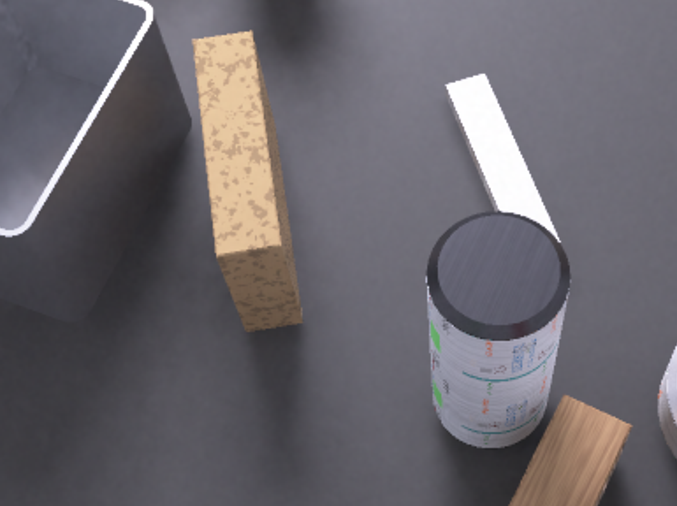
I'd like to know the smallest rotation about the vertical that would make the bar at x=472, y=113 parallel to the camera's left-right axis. around 73°
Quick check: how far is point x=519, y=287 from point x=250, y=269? around 13.9 cm
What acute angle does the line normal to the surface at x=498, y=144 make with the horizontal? around 90°
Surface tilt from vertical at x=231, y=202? around 90°
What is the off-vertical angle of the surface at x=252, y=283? around 0°
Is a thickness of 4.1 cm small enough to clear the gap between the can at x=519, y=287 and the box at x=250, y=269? yep
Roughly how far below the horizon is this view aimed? around 62°
